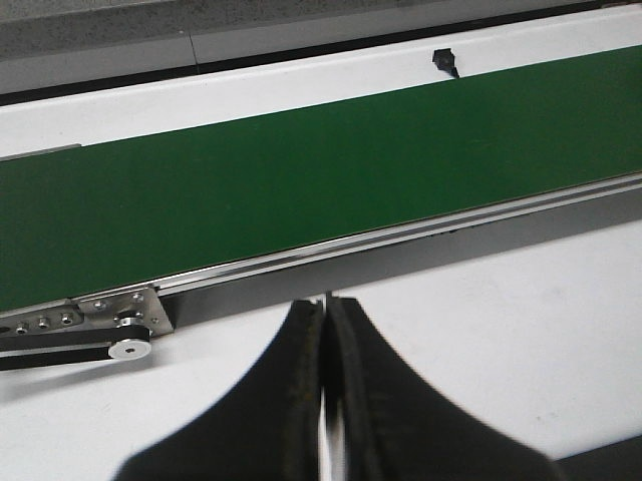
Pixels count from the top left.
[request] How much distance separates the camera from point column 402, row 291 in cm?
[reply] 40.4 cm
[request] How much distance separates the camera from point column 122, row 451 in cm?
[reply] 33.2 cm
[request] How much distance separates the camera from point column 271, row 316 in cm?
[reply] 39.4 cm
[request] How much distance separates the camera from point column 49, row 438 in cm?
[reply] 33.8 cm
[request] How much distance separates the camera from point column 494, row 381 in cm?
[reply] 35.6 cm
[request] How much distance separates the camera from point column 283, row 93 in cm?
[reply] 56.8 cm
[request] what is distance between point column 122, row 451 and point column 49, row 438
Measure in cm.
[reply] 5.3 cm
